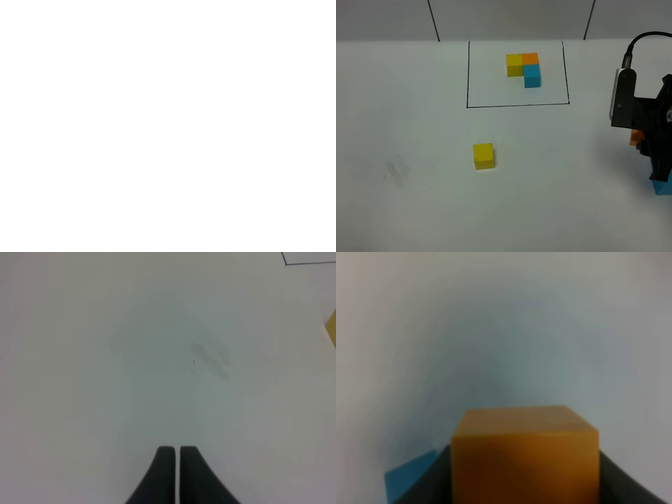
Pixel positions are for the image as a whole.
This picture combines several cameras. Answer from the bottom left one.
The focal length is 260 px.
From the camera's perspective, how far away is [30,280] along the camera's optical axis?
421 millimetres

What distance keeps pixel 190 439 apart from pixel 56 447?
147mm

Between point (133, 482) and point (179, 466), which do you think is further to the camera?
point (133, 482)

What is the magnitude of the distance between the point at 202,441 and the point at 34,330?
274 millimetres

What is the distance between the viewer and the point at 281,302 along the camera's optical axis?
37.9 centimetres

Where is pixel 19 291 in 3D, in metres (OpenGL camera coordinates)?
(-0.231, 0.118, -0.410)

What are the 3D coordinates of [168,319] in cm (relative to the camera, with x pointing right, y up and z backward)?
(0.2, 6.6, -36.8)

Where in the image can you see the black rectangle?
[299,260]

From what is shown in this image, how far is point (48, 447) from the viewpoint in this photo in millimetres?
286

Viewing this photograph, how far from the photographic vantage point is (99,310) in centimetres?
37.9

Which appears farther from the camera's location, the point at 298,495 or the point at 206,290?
the point at 206,290

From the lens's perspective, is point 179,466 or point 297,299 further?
point 297,299

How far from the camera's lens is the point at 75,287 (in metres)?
0.41

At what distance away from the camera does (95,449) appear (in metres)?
0.28

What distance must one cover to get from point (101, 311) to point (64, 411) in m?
0.15

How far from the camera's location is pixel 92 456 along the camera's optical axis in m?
0.28

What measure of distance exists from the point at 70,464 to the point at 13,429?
8.1cm

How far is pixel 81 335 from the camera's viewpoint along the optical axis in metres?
0.36
